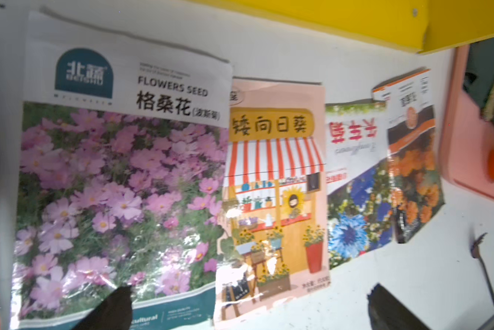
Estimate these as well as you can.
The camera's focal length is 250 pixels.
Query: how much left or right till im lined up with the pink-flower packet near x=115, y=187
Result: For the pink-flower packet near x=115, y=187: 7.8 cm to the left.
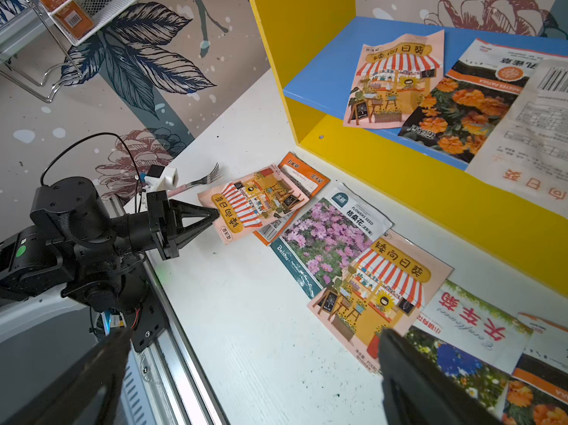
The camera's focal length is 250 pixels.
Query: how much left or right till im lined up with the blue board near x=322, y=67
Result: For the blue board near x=322, y=67: 11.9 cm to the right.
